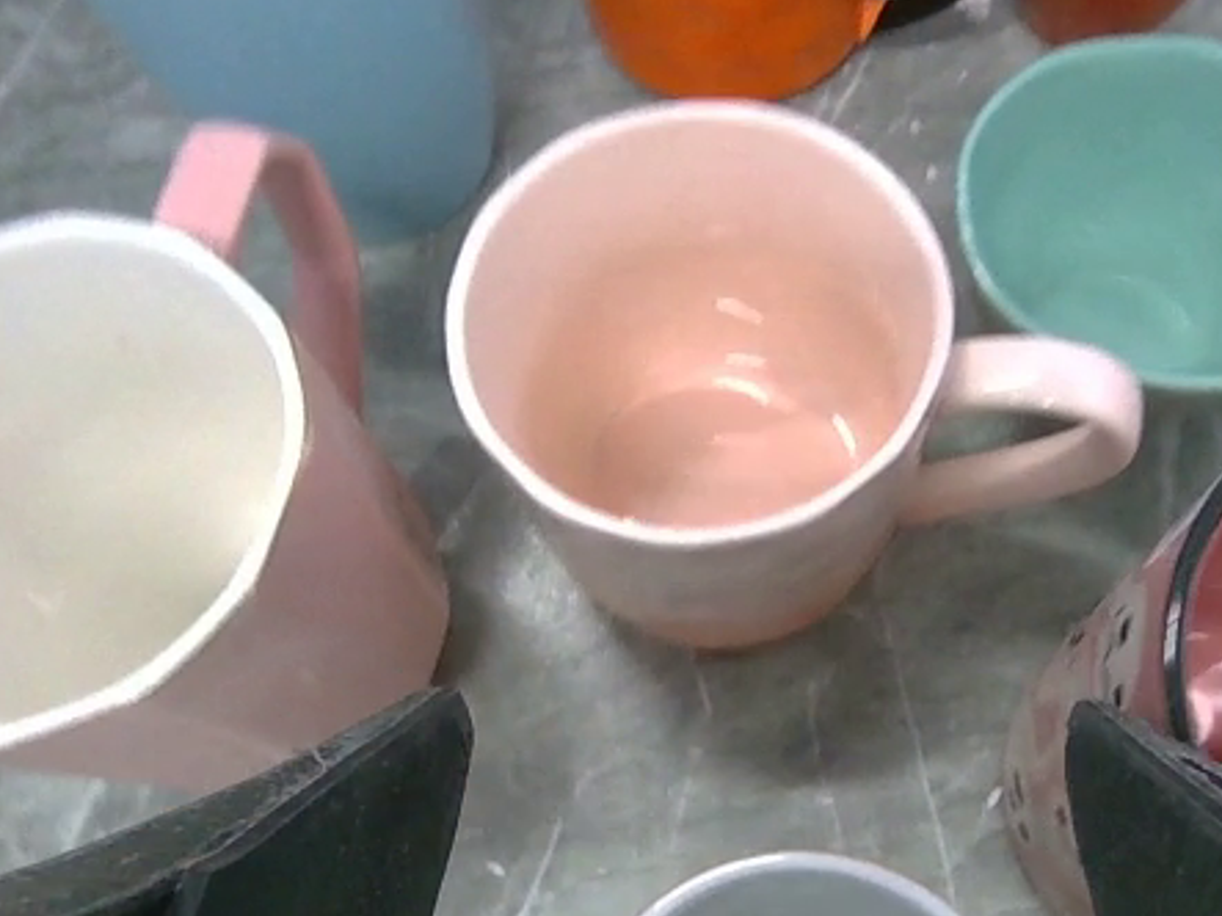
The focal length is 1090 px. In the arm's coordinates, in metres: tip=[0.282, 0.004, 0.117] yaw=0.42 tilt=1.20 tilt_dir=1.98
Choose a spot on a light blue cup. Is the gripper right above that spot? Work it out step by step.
Light blue cup: at (332, 34)
Spot straight below the gripper: (785, 822)
Gap right in the image ≈ -0.091 m
Gap up in the image ≈ 0.146 m
Image right, in the arm's axes = (cos(yaw), sin(yaw)) = (cos(0.42), sin(0.42)) = (0.913, 0.408)
Image up, in the arm's axes = (-sin(yaw), cos(yaw)) = (-0.408, 0.913)
Move = gap right * image right + gap up * image up = -0.091 * (0.913, 0.408) + 0.146 * (-0.408, 0.913) = (-0.143, 0.096) m
Goal = tip + move = (0.282, 0.004) + (-0.143, 0.096) = (0.139, 0.100) m
Distance to move = sqrt((-0.143)^2 + 0.096^2) = 0.172 m
Lined up (within 0.02 m)? 0.172 >= 0.02, so no
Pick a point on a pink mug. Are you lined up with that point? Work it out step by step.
Pink mug: at (175, 578)
Spot straight below the gripper: (785, 822)
Gap right in the image ≈ -0.136 m
Gap up in the image ≈ 0.049 m
Image right, in the arm's axes = (cos(yaw), sin(yaw)) = (cos(0.42), sin(0.42)) = (0.913, 0.408)
Image up, in the arm's axes = (-sin(yaw), cos(yaw)) = (-0.408, 0.913)
Move = gap right * image right + gap up * image up = -0.136 * (0.913, 0.408) + 0.049 * (-0.408, 0.913) = (-0.144, -0.011) m
Goal = tip + move = (0.282, 0.004) + (-0.144, -0.011) = (0.138, -0.007) m
Distance to move = sqrt((-0.144)^2 + (-0.011)^2) = 0.144 m
Lined up (within 0.02 m)? 0.144 >= 0.02, so no
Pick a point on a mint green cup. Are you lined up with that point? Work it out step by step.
Mint green cup: at (1173, 205)
Spot straight below the gripper: (785, 822)
Gap right in the image ≈ 0.096 m
Gap up in the image ≈ 0.146 m
Image right, in the arm's axes = (cos(yaw), sin(yaw)) = (cos(0.42), sin(0.42)) = (0.913, 0.408)
Image up, in the arm's axes = (-sin(yaw), cos(yaw)) = (-0.408, 0.913)
Move = gap right * image right + gap up * image up = 0.096 * (0.913, 0.408) + 0.146 * (-0.408, 0.913) = (0.028, 0.172) m
Goal = tip + move = (0.282, 0.004) + (0.028, 0.172) = (0.310, 0.176) m
Distance to move = sqrt(0.028^2 + 0.172^2) = 0.174 m
Lined up (within 0.02 m)? 0.174 >= 0.02, so no
